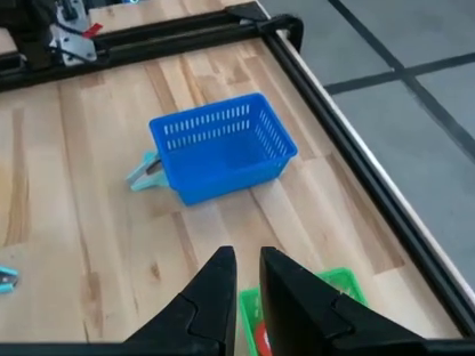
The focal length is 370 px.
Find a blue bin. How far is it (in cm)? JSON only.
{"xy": [224, 145], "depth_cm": 51.5}
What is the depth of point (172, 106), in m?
0.559
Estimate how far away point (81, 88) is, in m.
0.580
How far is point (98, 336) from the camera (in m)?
0.377
